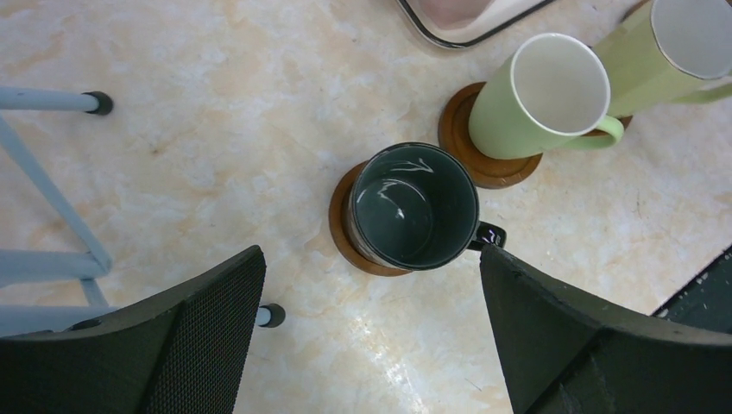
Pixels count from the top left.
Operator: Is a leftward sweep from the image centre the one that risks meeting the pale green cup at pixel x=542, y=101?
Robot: No.
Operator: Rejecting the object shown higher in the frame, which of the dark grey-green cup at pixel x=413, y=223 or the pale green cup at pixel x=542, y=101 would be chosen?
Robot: The dark grey-green cup.
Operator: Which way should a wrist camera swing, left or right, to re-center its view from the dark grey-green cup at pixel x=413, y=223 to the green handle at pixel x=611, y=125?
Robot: Right.
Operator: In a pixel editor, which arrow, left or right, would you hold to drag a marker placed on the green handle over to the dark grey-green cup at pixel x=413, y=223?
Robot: Left.
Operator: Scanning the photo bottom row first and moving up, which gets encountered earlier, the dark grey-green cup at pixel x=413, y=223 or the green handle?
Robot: The dark grey-green cup.
